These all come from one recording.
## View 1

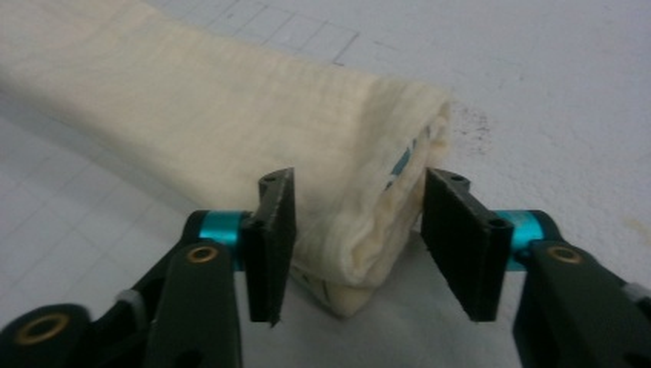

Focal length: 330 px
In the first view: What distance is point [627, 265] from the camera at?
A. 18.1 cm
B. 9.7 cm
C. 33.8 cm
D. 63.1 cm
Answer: B. 9.7 cm
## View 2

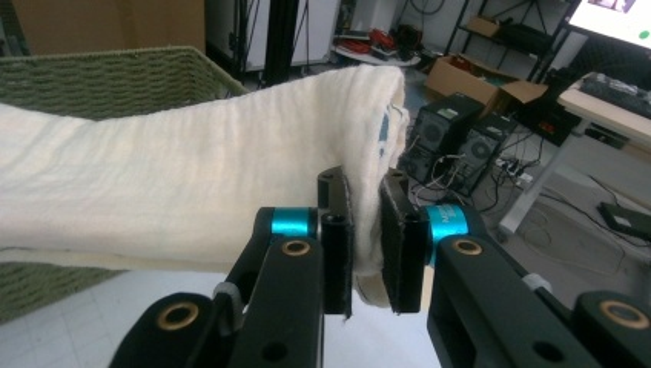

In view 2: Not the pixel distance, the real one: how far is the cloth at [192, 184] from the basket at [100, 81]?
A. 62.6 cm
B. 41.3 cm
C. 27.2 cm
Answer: B. 41.3 cm
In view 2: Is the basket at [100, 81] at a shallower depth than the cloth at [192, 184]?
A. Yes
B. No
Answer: B. No
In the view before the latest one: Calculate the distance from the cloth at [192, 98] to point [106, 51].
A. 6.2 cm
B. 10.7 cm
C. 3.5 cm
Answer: A. 6.2 cm
